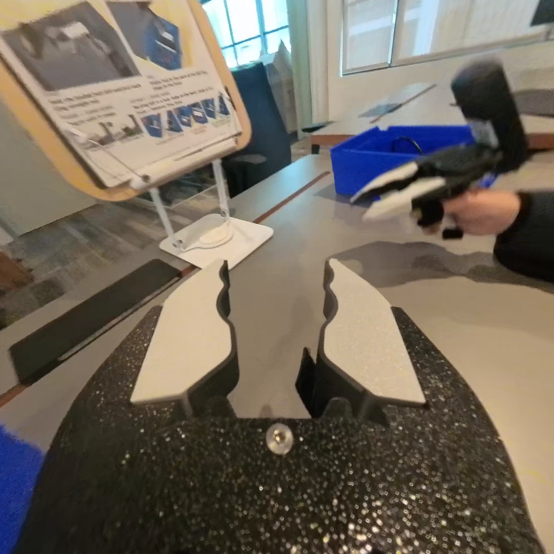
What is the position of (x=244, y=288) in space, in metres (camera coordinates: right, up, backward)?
(-0.053, -0.018, -0.375)

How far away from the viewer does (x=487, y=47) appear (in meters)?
2.57

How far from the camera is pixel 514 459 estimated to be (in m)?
0.18

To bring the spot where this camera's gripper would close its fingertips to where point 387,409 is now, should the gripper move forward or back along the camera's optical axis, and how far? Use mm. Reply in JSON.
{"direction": "back", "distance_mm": 85}

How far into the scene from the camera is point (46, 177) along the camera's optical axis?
268.5cm

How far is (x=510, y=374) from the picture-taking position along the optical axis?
225mm

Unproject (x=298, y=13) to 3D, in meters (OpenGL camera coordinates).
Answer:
(0.291, 3.574, -3.148)

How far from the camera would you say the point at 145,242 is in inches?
80.98

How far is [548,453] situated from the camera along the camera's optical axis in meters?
0.18

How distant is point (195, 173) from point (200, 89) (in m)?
3.15

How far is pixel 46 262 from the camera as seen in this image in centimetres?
206.8

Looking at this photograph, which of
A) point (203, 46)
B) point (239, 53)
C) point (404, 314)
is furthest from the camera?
point (239, 53)

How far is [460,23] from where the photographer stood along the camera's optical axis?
259.4 cm

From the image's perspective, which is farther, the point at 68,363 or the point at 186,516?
the point at 68,363

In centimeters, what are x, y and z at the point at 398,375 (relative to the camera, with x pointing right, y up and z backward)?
(3.5, -2.8, -6.7)

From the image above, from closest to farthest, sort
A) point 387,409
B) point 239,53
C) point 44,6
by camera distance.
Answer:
1. point 387,409
2. point 44,6
3. point 239,53

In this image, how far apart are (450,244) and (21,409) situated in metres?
0.63

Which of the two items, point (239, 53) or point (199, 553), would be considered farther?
point (239, 53)

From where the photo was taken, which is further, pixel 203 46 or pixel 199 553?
pixel 203 46

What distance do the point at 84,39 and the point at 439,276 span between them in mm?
553

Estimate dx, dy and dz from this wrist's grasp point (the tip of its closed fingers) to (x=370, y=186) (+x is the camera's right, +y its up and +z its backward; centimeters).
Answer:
(12.7, 11.5, -17.5)

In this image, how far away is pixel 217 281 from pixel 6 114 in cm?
385.8

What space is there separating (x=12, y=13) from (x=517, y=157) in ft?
1.83

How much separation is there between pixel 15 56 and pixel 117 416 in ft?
1.34

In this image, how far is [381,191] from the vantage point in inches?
12.61

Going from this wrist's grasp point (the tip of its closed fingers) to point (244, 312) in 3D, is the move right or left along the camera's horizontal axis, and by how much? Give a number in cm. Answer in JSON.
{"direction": "left", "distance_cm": 4.8}

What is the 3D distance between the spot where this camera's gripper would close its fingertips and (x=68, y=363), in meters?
0.35
